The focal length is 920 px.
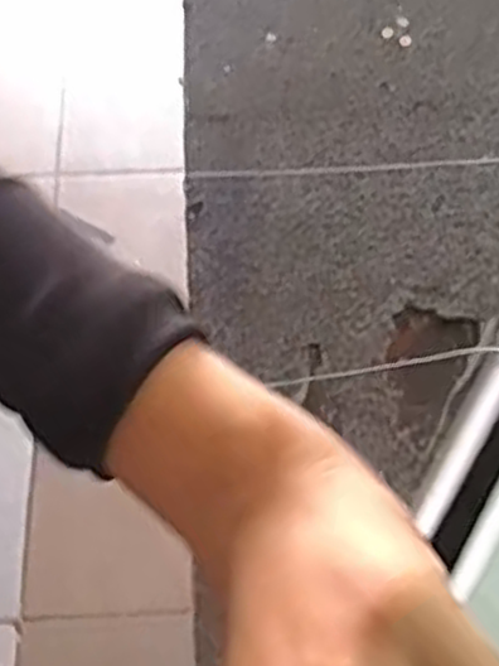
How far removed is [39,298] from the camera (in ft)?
0.910

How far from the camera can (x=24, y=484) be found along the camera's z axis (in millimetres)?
1422

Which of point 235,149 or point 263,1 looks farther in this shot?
point 263,1

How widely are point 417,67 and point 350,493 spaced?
37.6 centimetres

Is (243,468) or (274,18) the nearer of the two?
(243,468)

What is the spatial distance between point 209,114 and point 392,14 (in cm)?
13.9

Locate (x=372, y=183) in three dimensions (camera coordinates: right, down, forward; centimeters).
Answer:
(6.9, -8.4, 51.2)

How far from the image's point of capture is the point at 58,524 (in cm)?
139.8

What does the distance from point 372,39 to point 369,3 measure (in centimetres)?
3.3

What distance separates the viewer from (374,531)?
23.4 cm

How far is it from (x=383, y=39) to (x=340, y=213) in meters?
0.134

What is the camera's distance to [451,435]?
25.9 cm

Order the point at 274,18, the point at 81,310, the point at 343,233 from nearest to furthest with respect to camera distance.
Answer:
the point at 81,310 → the point at 343,233 → the point at 274,18

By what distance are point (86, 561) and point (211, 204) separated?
98.6 cm

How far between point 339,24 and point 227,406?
378mm

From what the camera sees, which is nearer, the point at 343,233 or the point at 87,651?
the point at 343,233

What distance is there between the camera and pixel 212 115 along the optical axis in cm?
53.6

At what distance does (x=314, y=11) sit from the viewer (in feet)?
1.873

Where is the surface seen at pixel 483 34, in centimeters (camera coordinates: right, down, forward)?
(14.7, -18.7, 56.2)

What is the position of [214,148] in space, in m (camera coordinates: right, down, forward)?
(-0.020, -0.107, 0.527)

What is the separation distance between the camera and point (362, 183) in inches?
20.21

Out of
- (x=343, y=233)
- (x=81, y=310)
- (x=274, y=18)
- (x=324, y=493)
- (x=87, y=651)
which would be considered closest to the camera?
(x=324, y=493)

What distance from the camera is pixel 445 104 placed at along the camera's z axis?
54.0 cm
